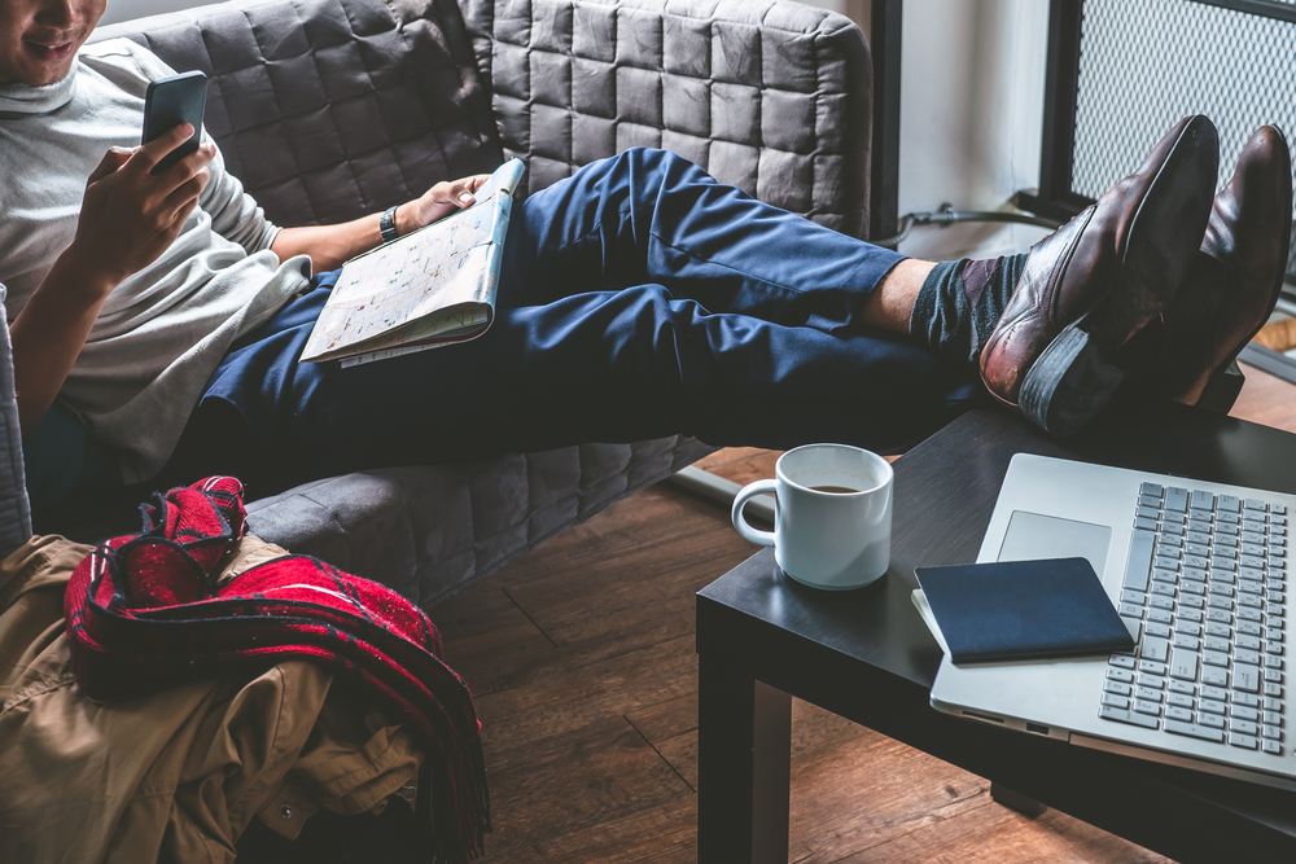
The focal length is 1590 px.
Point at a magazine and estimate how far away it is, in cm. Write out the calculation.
Pixel: (421, 284)
Endpoints: (315, 362), (522, 170)
Size in pixels = √((522 - 315)² + (362 - 170)²) = 282 px
Actual size ≈ 26.6 cm
Depth = focal length × actual size / size in pixels = 1590 × 26.6 / 282 = 150.0 cm
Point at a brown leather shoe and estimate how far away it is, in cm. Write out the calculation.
Pixel: (1103, 284)
Endpoints: (1018, 406), (1212, 123)
Size in pixels = √((1212 - 1018)² + (406 - 123)²) = 343 px
Actual size ≈ 27.4 cm
Depth = focal length × actual size / size in pixels = 1590 × 27.4 / 343 = 127.0 cm
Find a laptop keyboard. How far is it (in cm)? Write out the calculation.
Pixel: (1203, 621)
Endpoints: (1203, 740), (1205, 491)
Size in pixels = √((1205 - 1203)² + (740 - 491)²) = 249 px
Actual size ≈ 16.6 cm
Depth = focal length × actual size / size in pixels = 1590 × 16.6 / 249 = 106.0 cm
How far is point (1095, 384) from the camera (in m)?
1.25
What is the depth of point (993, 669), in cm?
103.7
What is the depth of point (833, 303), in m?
1.45
